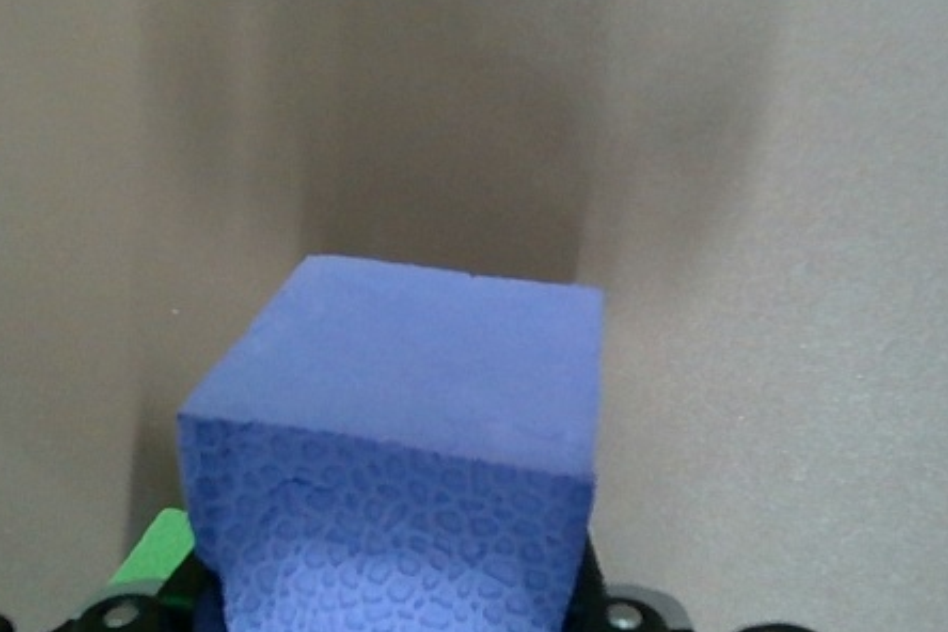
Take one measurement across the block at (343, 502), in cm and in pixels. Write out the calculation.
True size ≈ 5.7 cm
Edges: (184, 483), (585, 533)
Apparent size = sqrt((585 - 184)^2 + (533 - 483)^2) = 404 px
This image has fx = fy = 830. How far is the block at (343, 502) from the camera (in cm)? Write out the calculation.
Depth = focal length * true size / apparent size = 830 * 5.7 / 404 = 11.7 cm
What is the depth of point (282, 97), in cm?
20.4
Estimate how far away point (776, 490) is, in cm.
19.5
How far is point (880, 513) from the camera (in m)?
0.190
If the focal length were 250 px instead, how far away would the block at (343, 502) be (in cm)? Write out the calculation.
Depth = focal length * true size / apparent size = 250 * 5.7 / 404 = 3.5 cm
